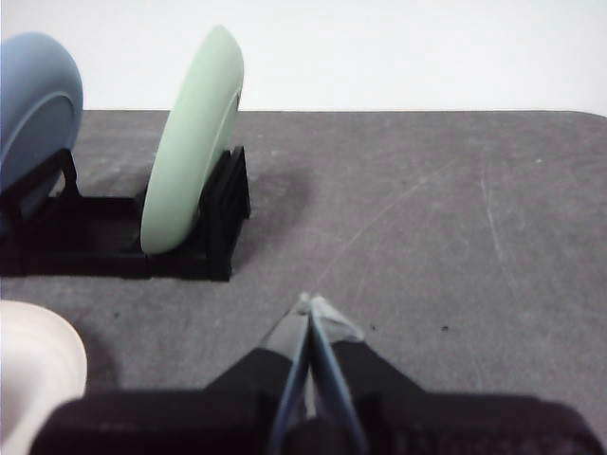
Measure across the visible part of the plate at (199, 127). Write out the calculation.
Actual span ≈ 17.9 cm
Opposite edges: (149, 254), (234, 40)
Span in pixels = √((234 − 149)² + (254 − 40)²) = 230 px
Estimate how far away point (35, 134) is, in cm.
35.4
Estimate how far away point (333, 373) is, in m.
0.088
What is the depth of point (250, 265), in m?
0.386
